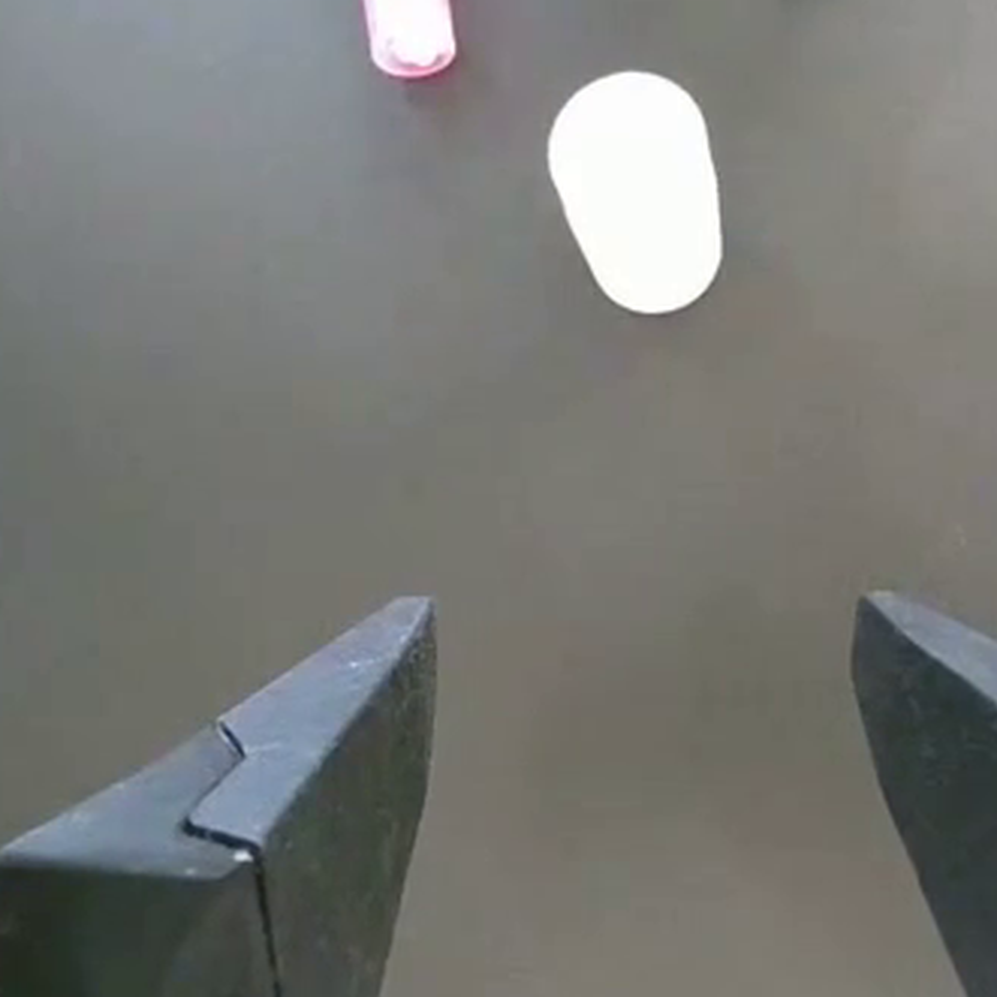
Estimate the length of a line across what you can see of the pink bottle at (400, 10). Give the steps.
Physical size ≈ 2.3 cm
Edge pixels: (365, 15), (449, 4)
Size in the image = √((449 - 365)² + (15 - 4)²) = 85 px
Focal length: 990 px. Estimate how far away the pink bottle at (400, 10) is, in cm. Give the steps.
Depth = focal length · physical size / size in the image = 990 · 2.3 / 85 = 26.8 cm
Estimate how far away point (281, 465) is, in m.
0.263
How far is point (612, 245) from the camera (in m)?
0.218
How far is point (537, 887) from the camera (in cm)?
23.4
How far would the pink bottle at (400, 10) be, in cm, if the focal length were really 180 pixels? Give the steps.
Depth = focal length · physical size / size in the image = 180 · 2.3 / 85 = 4.9 cm
